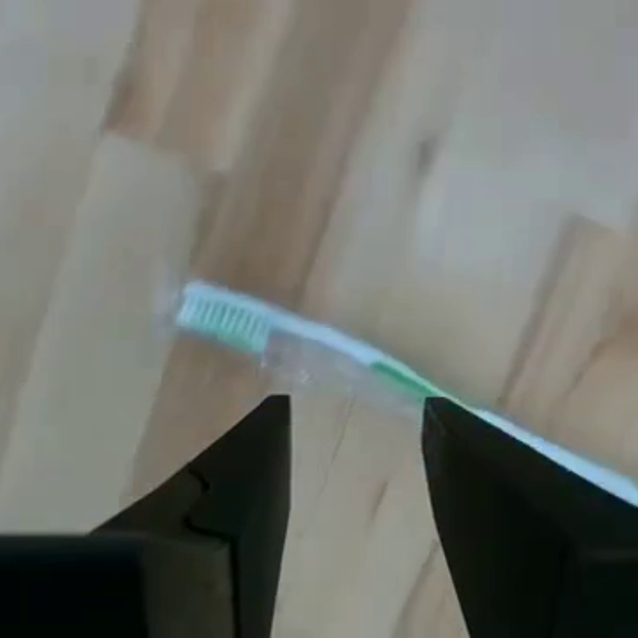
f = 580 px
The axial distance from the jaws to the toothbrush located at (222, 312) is 8 cm.
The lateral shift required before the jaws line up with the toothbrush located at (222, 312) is 4 cm left.
